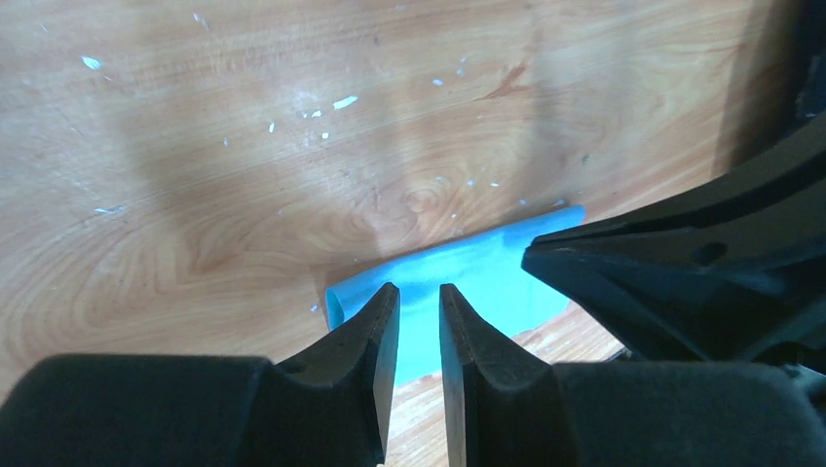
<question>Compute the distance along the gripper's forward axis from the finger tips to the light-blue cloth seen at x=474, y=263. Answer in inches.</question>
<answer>About 1.4 in</answer>
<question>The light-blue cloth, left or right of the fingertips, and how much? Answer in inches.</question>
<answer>Right by 1.0 in</answer>
